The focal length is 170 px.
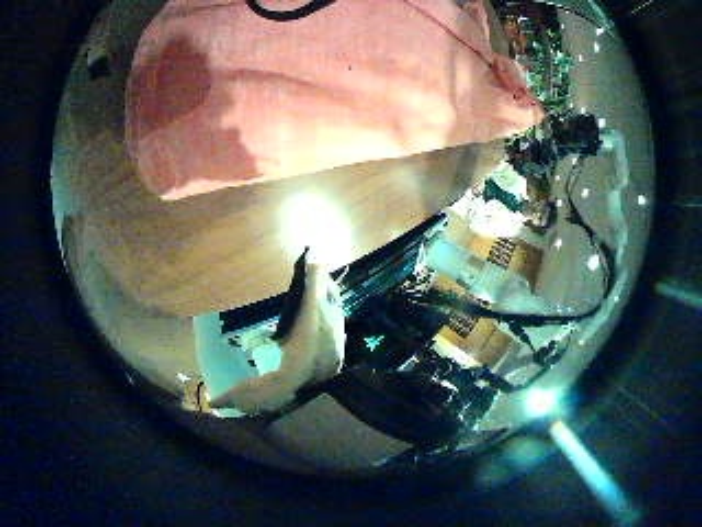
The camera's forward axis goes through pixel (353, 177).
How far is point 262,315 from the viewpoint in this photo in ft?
0.631

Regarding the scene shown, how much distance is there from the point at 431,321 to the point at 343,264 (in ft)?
1.245

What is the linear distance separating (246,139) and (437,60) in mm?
172

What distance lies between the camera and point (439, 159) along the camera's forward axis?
0.700 ft

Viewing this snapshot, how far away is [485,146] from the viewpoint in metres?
0.359

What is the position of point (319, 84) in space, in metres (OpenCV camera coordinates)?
(-0.020, -0.053, 0.086)

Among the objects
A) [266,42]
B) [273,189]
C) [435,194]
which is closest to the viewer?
[266,42]

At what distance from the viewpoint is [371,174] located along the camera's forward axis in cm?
14.6

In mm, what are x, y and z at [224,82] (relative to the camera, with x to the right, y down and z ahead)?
(-63, -47, 60)

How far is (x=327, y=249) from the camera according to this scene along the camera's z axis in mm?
143

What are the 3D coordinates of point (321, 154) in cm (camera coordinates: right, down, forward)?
(-2.2, -1.6, 11.2)

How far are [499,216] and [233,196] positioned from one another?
51.26 inches

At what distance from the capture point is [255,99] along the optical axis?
73 millimetres

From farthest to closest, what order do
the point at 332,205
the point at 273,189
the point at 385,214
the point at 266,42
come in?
the point at 385,214
the point at 332,205
the point at 273,189
the point at 266,42

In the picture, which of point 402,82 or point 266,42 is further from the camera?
point 402,82

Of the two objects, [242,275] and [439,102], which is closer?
[242,275]

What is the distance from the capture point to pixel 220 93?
6.2 cm

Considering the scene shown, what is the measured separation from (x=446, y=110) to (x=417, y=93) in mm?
55

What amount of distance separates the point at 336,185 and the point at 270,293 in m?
0.116

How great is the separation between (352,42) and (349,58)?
1.1cm

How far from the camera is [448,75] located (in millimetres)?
141

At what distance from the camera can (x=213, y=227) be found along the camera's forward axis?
0.082 m

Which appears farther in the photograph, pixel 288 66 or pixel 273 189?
pixel 273 189
